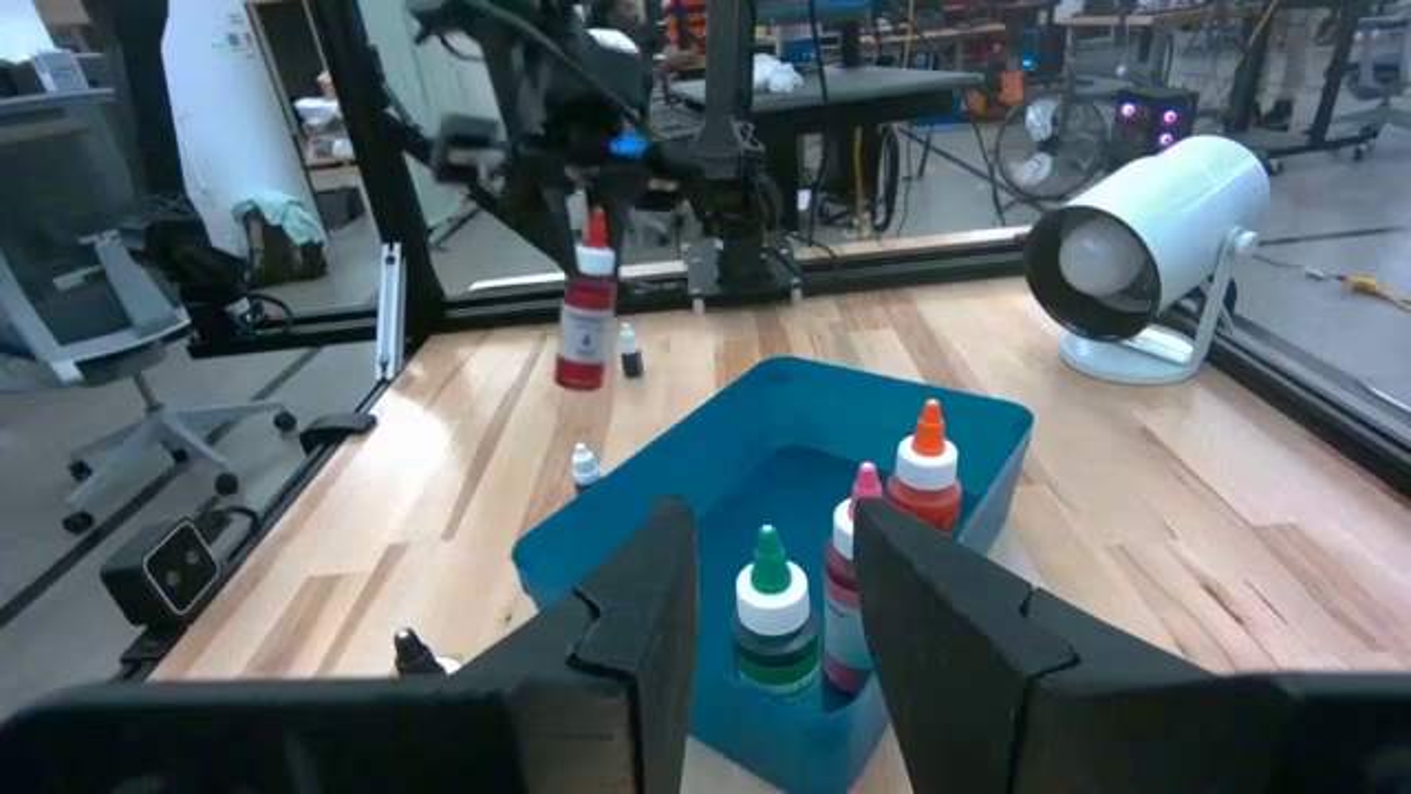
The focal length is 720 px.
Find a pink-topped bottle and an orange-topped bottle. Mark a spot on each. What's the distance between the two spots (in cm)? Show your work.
Pink-topped bottle: at (845, 640), depth ≈ 31.6 cm
Orange-topped bottle: at (922, 484), depth ≈ 32.8 cm
Offset in the image plane ≈ 7.8 cm
Depth offset = 32.8 - 31.6 = 1.2 cm
Total distance = sqrt(offset in the image plane^2 + depth offset^2) = sqrt(7.8^2 + 1.2^2) = 7.9 cm
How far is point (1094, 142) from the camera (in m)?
3.838
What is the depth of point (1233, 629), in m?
0.347
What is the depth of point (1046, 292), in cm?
56.3
